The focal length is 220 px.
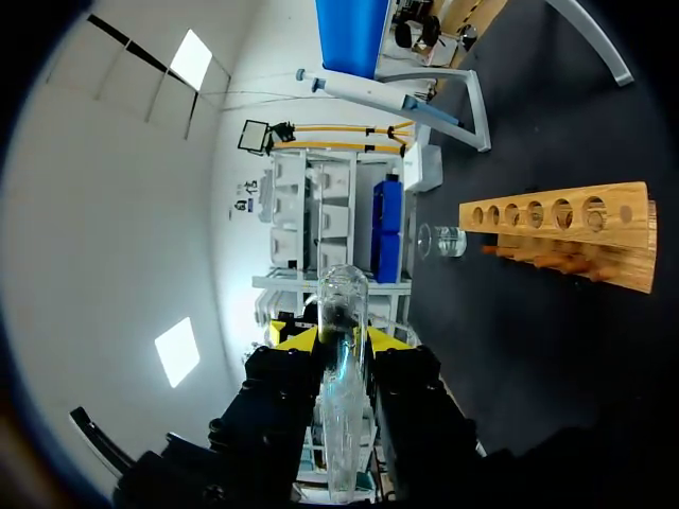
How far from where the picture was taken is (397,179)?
182.3 centimetres

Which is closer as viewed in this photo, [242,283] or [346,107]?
[346,107]

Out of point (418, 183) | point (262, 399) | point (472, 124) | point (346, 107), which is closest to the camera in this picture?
point (262, 399)

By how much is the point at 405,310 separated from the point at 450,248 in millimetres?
1860

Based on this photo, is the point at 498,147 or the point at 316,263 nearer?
the point at 498,147

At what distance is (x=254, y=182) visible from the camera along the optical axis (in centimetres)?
231.8

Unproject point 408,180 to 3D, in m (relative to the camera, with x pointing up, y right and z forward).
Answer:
(0.175, 0.170, 0.555)

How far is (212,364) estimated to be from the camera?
2289mm

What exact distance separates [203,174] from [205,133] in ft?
1.662

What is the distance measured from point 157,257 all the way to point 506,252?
7.486 feet

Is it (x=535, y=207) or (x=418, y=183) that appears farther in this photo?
(x=418, y=183)

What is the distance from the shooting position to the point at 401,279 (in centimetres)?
202.6

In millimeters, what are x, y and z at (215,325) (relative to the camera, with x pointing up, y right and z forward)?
(-1030, -1701, 2494)

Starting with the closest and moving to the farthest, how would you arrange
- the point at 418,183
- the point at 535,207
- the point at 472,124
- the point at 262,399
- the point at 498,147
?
1. the point at 262,399
2. the point at 535,207
3. the point at 498,147
4. the point at 472,124
5. the point at 418,183

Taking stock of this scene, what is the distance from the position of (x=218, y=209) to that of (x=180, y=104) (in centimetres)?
134.7

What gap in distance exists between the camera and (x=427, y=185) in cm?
51.8

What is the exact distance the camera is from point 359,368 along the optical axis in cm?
11.0

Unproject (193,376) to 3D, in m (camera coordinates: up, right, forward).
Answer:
(-1.506, -1.748, 1.834)

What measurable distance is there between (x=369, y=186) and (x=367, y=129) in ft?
2.125

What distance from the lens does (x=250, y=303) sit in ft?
8.196

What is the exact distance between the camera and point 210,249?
2.424m

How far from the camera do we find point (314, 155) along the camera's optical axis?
79.82 inches

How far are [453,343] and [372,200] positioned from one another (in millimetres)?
2054
